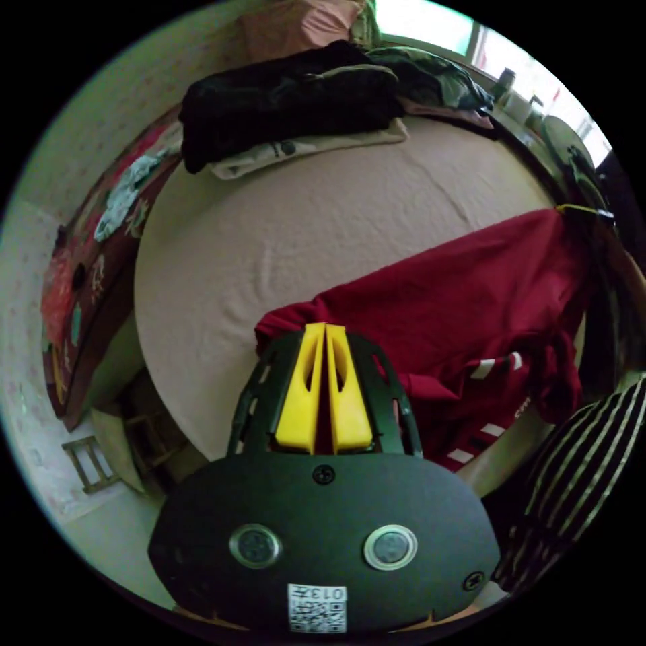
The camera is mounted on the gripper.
Query: Give me the range from the camera to the surface at 403,249. Report lengths in inches. No need to be exact.
Result: 9 in
Query: Is the surface at 410,295 less than 20 in out from the lens? True or false?
Result: true
Query: Could you estimate how far the surface at 328,255 is from the camera? Report lengths in inches. No need to be exact.
Result: 9 in
Query: Camera distance of the surface at 416,190? Report lengths in inches. No need to be exact.
Result: 10 in
Query: Can you estimate how far the surface at 239,187 is from the surface at 240,345? Report lengths in inches. No need to be exact.
Result: 11 in
